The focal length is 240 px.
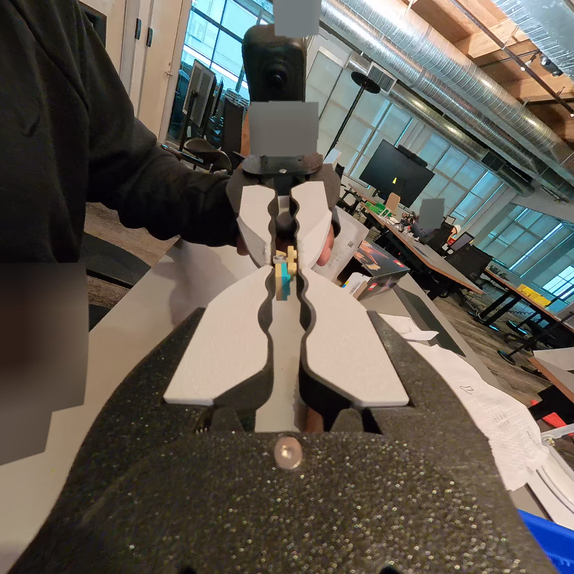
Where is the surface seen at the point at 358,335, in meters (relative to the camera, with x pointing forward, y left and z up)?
(0.084, -0.025, -0.017)

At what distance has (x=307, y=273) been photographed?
11.8cm

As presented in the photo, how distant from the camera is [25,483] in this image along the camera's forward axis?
5.52 inches

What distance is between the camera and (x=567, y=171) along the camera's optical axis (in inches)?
165.14

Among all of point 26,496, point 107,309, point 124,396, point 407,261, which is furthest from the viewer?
point 407,261

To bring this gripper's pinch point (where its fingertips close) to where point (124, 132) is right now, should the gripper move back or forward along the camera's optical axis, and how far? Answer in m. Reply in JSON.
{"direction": "forward", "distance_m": 0.147}

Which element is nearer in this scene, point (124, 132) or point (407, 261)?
point (124, 132)

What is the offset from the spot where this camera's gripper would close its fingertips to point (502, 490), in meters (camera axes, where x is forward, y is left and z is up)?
(-0.096, -0.043, -0.051)

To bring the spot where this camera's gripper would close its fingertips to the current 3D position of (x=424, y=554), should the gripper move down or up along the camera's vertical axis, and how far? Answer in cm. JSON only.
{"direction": "down", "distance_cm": 5.2}

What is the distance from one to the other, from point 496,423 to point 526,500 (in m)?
0.09

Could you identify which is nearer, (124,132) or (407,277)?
(124,132)

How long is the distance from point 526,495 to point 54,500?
507 mm

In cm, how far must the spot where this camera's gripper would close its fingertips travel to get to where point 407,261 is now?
324.8

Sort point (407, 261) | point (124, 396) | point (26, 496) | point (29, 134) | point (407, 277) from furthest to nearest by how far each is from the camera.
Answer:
1. point (407, 261)
2. point (407, 277)
3. point (29, 134)
4. point (26, 496)
5. point (124, 396)

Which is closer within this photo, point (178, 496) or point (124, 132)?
point (178, 496)

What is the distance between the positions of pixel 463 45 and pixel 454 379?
210.20 inches

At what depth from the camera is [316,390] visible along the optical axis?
0.07 m

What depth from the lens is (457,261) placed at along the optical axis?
3.15 m

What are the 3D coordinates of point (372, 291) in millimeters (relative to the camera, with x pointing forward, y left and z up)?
(567, -201, -11)

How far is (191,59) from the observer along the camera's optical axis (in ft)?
13.42

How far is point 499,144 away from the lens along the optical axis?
4.49 meters

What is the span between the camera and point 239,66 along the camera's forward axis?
4.50 m

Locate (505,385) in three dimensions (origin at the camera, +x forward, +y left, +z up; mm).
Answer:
(2667, -2421, -1087)

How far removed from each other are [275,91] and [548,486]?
0.60 meters

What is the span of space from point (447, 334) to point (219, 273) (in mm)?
618

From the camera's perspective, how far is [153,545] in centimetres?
3.8

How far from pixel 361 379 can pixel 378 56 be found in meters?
5.58
